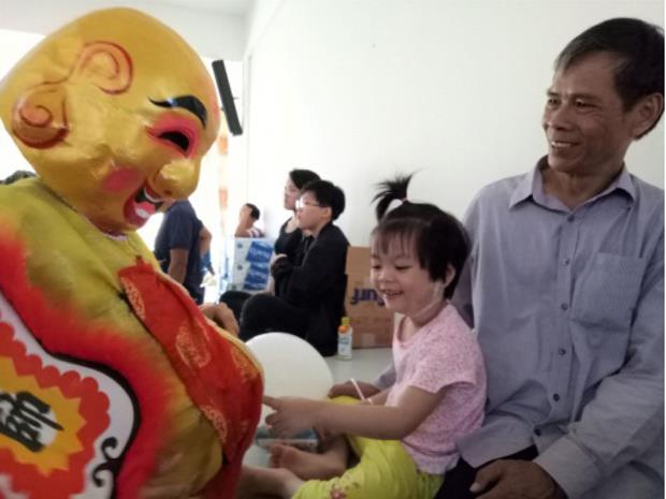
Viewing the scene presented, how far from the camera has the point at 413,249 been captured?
1.05 meters

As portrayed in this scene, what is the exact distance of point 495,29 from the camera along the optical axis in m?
1.56

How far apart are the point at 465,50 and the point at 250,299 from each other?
1212 mm

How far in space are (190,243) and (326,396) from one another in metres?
1.38

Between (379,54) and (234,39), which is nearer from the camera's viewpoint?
(379,54)

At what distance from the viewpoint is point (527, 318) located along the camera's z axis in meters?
0.98

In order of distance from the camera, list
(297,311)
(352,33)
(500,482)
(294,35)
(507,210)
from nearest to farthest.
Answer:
(500,482) < (507,210) < (297,311) < (352,33) < (294,35)

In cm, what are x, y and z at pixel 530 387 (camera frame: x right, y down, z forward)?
(34, 24, 97)

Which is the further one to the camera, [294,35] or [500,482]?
[294,35]

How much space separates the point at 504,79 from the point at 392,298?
81cm

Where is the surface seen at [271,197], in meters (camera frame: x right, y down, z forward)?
(-0.46, -0.38, 4.10)

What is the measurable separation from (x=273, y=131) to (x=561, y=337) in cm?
340

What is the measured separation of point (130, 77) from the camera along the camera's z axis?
0.67m

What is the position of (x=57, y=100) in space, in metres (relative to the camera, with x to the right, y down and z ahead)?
(-0.32, -0.17, 0.65)

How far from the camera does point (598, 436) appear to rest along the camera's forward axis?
846mm

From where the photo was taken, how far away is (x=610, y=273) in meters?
0.89

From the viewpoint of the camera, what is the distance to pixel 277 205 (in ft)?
12.7

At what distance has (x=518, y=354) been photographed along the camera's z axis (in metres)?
0.98

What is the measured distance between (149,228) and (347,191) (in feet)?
7.50

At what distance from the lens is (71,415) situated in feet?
2.04

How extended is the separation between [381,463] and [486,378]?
252mm

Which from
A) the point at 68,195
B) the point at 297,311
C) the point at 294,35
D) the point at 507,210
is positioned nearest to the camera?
the point at 68,195

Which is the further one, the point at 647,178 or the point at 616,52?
the point at 647,178
